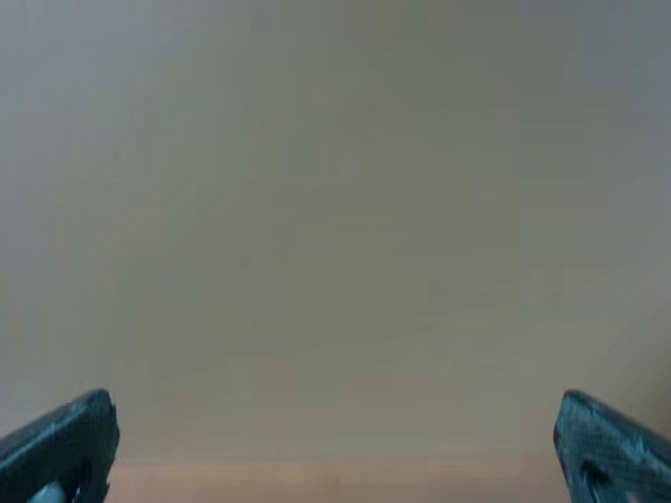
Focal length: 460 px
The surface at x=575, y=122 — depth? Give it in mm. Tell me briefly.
The range from the camera to the surface at x=575, y=122 is 531 millimeters.
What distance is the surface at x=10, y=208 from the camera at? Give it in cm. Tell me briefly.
Looking through the camera, the surface at x=10, y=208 is about 48 centimeters away.
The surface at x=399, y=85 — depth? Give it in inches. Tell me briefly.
From the viewpoint of this photo, the surface at x=399, y=85 is 19 inches away.
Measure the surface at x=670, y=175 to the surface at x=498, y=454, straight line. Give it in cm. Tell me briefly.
The distance of the surface at x=670, y=175 from the surface at x=498, y=454 is about 50 centimeters.
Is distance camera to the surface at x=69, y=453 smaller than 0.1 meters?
Yes.
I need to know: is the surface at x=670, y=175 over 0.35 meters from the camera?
Yes.
